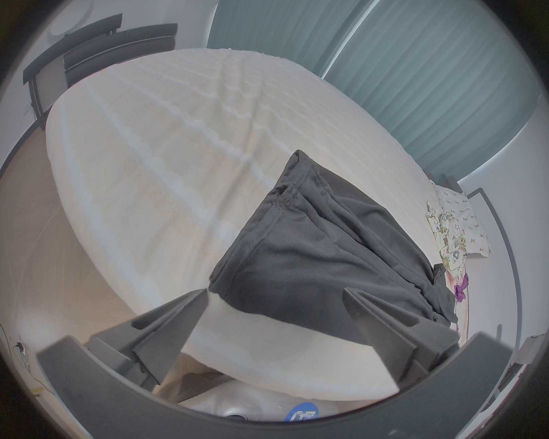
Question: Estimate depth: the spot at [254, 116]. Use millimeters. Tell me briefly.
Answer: Seen from the camera, the spot at [254, 116] lies at a depth of 212 mm.

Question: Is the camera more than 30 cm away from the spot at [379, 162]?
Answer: Yep.

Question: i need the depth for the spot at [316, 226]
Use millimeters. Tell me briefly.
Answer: Looking through the camera, the spot at [316, 226] is about 149 mm away.

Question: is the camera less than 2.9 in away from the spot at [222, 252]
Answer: Nope.

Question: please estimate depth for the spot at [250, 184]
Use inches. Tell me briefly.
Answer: The range from the camera to the spot at [250, 184] is 5.9 in.

